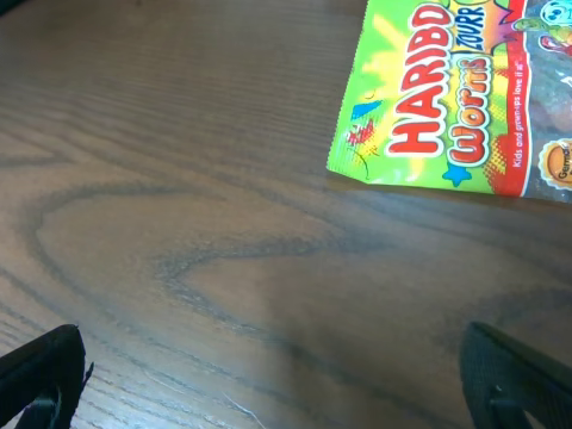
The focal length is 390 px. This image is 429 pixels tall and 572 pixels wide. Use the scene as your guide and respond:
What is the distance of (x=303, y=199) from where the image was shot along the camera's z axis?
0.20 meters

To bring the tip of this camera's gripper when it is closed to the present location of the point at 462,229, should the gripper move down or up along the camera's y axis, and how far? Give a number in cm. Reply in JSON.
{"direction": "up", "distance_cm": 2.7}

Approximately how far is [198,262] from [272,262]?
0.04 meters

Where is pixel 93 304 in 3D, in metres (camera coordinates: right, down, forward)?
(-0.098, 0.046, 0.190)

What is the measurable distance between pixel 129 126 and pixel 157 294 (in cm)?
11.3

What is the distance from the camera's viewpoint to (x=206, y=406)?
0.539 feet

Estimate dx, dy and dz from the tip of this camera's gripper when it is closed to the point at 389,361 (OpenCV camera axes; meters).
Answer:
(0.048, 0.027, 0.070)

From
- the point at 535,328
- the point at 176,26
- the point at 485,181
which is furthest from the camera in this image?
the point at 176,26

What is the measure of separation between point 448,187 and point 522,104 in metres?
0.05

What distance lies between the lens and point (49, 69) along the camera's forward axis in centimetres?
27.3

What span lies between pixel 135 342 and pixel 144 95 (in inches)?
6.17

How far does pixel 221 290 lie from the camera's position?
186mm

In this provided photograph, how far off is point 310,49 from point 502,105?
119 mm

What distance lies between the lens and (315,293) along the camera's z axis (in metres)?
0.18

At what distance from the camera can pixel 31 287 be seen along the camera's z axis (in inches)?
7.80

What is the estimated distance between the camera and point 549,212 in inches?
7.30

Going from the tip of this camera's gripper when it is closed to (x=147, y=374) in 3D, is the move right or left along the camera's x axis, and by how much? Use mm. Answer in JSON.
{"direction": "left", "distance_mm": 58}

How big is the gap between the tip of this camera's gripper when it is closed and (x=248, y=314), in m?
0.09

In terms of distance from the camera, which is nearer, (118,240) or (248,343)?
(248,343)

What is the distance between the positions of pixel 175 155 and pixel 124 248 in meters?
0.06

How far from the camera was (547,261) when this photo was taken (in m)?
0.18

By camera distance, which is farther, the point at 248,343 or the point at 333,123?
the point at 333,123

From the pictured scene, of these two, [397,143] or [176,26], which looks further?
[176,26]

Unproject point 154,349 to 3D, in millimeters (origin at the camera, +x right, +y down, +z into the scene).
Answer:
(-62, 63, 177)

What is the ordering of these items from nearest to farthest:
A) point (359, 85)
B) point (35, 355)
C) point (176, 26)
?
point (35, 355) < point (359, 85) < point (176, 26)

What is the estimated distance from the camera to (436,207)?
0.19 m

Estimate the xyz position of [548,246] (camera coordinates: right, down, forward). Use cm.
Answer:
(11.8, 1.4, 17.8)
